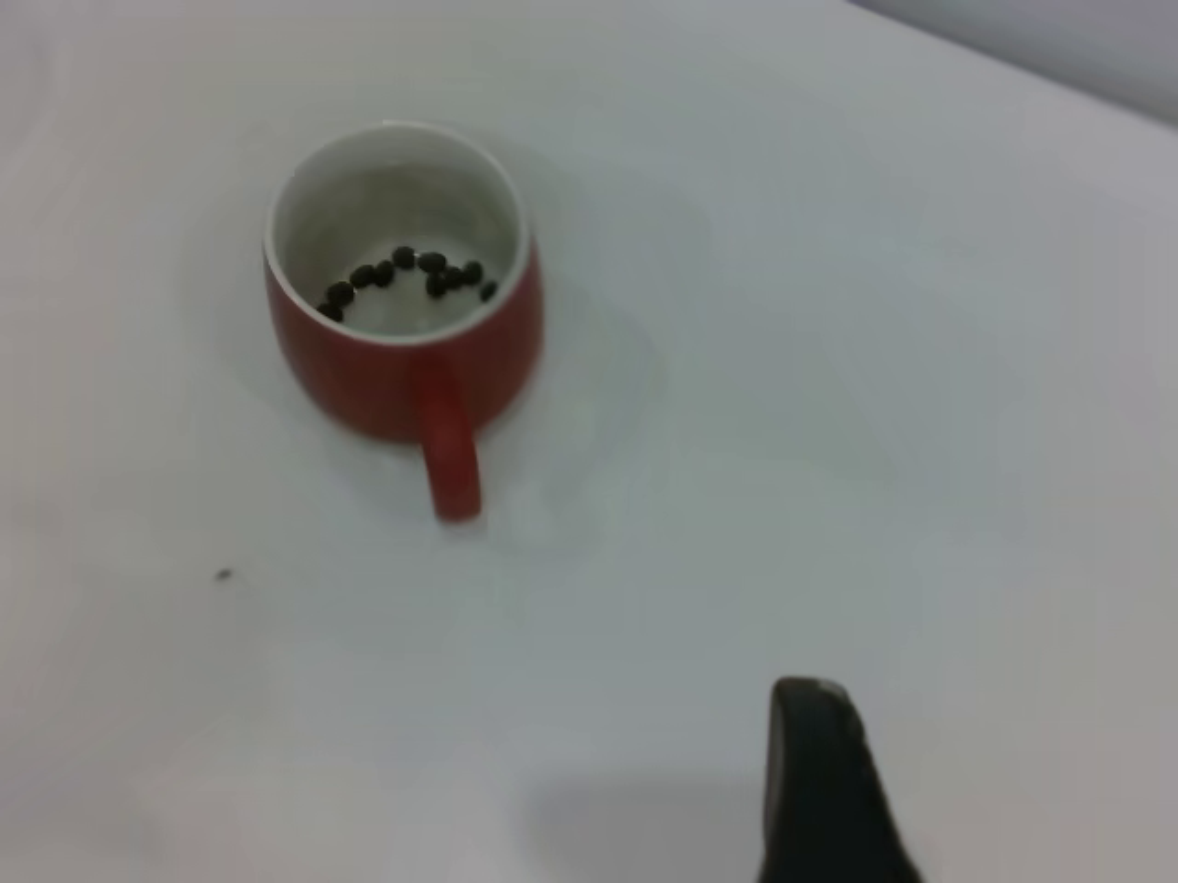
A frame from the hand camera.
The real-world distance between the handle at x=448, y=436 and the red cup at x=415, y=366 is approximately 2.7cm.
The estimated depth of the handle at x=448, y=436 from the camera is 35.5cm.
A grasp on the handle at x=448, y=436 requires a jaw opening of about 1.6cm.
